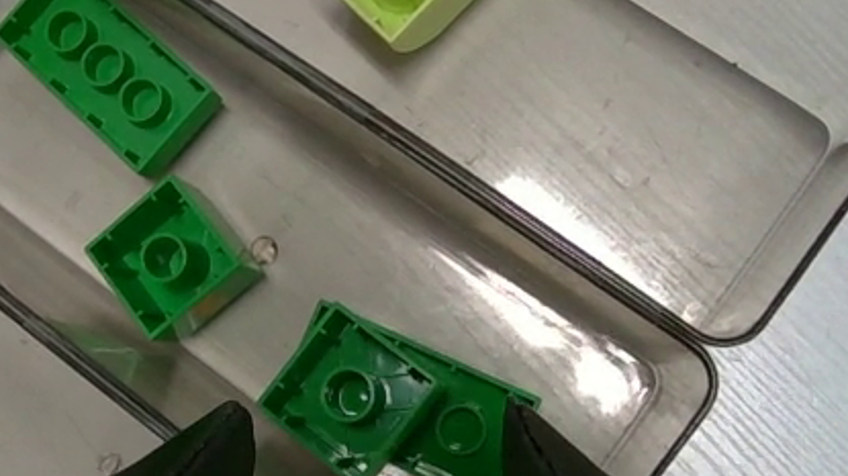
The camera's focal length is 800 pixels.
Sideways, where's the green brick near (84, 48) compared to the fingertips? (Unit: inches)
left: 3.5 in
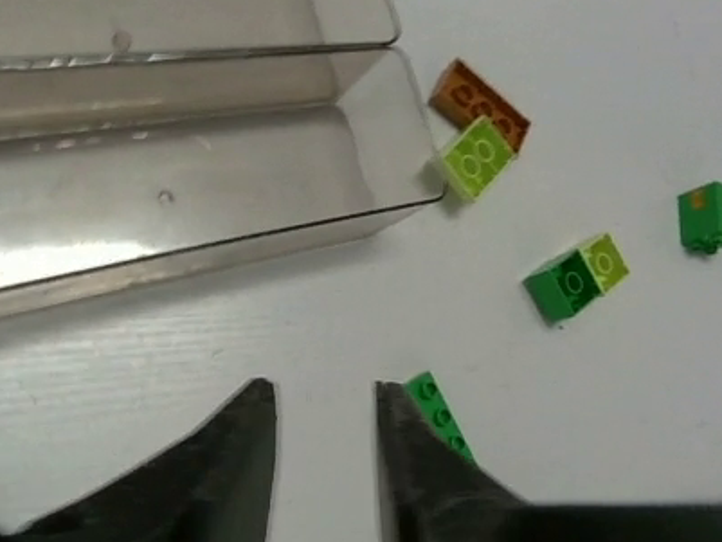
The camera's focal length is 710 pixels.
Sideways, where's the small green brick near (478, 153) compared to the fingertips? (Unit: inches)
right: 3.1 in
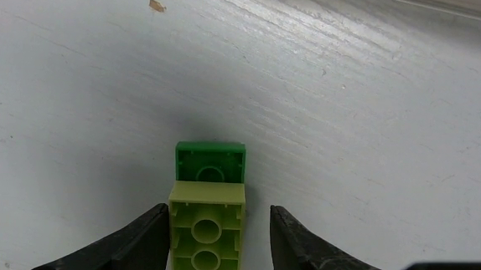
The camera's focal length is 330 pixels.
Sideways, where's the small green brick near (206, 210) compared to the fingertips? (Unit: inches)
left: 0.2 in
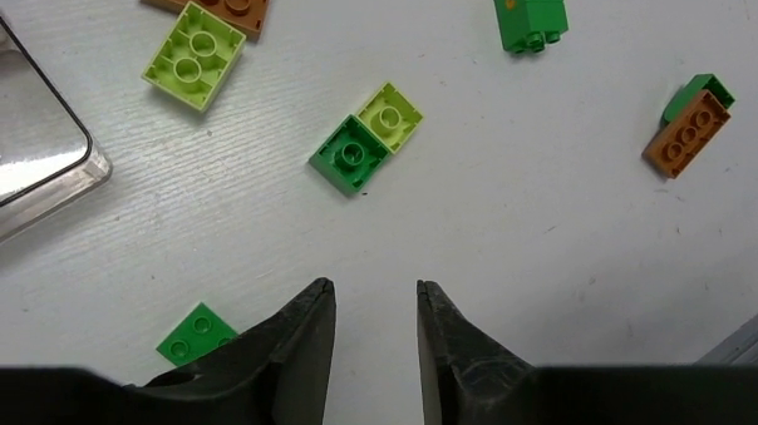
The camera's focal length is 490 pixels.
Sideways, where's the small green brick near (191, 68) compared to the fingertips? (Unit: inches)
left: 3.9 in
